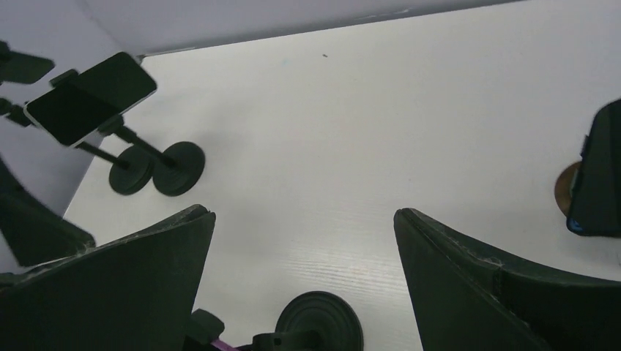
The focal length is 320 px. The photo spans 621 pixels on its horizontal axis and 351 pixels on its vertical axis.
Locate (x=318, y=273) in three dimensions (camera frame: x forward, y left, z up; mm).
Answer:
(428, -15, -134)

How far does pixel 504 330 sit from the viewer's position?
68 millimetres

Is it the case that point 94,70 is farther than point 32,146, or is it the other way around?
point 32,146

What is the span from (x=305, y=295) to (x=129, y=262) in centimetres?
36.4

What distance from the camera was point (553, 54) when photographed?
44.0cm

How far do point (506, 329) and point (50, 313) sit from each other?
9.0 cm

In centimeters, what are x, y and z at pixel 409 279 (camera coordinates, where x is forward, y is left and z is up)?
(13.0, -4.2, -4.4)

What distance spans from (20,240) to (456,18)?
0.639 metres

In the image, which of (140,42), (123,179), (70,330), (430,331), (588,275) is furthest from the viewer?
(140,42)

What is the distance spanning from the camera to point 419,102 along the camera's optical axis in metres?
0.483

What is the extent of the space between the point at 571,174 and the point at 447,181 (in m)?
0.133

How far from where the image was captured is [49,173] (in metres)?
0.699

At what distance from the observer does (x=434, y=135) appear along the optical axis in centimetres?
45.3

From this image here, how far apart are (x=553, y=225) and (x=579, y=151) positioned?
0.102m

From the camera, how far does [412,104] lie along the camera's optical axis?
1.597ft

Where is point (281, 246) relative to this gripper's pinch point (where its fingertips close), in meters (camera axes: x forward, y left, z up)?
(0.315, 0.036, -0.088)

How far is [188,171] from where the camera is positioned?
579 millimetres

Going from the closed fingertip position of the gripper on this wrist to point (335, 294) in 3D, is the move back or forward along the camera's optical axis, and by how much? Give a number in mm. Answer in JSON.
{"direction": "forward", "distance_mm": 255}

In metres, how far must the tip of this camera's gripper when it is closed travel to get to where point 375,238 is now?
0.294

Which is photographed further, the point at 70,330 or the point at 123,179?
the point at 123,179

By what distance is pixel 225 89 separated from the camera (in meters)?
0.661

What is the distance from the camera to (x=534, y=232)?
35.9cm

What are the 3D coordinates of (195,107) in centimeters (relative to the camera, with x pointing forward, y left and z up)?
(67.2, 24.1, 14.3)

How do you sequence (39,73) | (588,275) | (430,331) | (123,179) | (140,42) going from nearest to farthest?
(430,331), (588,275), (39,73), (123,179), (140,42)

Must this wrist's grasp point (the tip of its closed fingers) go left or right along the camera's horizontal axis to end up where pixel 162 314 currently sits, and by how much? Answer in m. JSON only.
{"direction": "left", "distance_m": 0.044}

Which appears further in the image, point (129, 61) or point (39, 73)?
point (39, 73)

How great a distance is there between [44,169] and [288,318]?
0.653 meters
